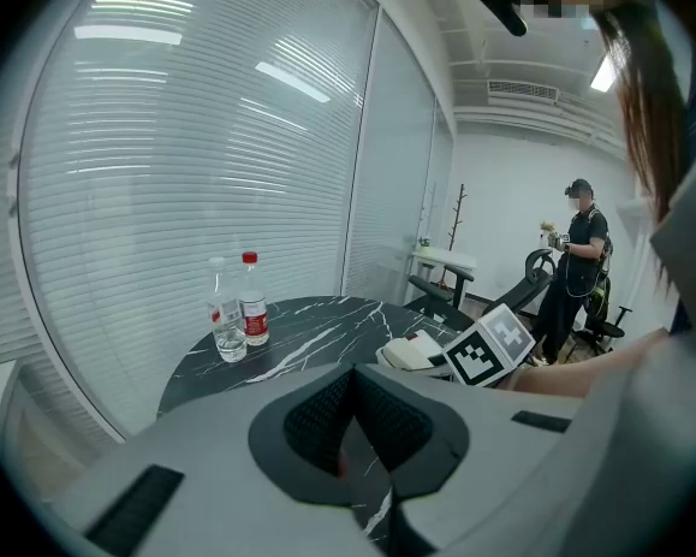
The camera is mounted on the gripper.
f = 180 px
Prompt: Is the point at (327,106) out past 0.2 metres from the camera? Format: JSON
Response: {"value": true}

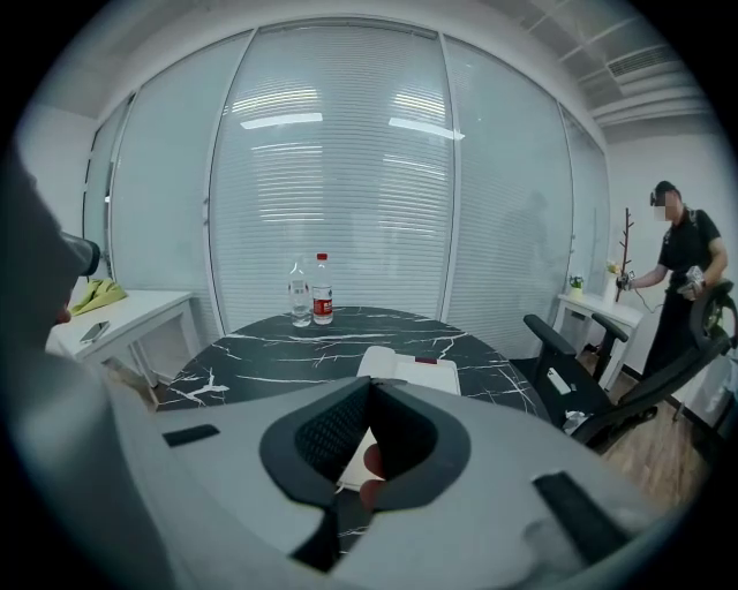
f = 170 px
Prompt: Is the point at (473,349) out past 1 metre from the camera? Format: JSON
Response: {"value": false}

